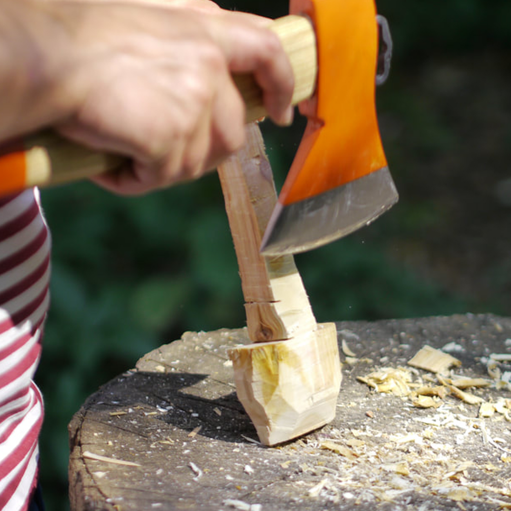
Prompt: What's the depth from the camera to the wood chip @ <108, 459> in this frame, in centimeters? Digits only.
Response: 62.4

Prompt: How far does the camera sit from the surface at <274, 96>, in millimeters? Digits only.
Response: 535

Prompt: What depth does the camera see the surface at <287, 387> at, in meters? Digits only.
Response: 0.654

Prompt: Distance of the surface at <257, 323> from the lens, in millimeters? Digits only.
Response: 676

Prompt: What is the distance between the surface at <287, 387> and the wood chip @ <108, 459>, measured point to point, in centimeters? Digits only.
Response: 12.2

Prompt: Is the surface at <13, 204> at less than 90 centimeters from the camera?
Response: yes

